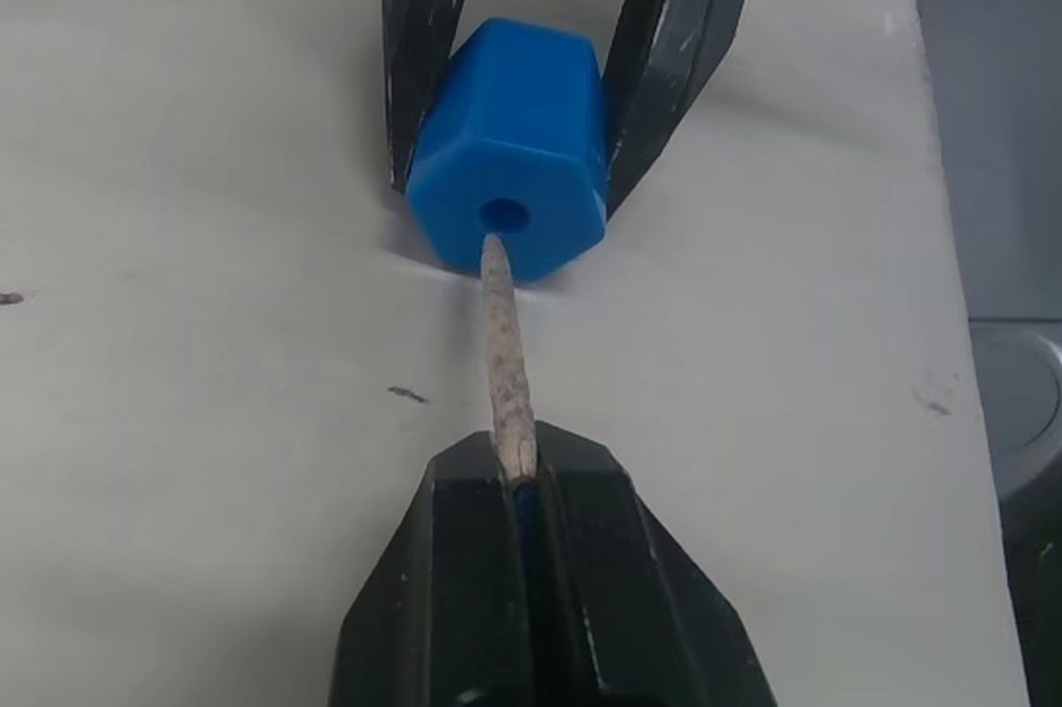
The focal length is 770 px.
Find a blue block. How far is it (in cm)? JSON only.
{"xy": [509, 160], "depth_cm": 11.0}
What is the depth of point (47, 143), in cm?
13.3
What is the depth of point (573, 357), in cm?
13.1
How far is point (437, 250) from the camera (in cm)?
12.7
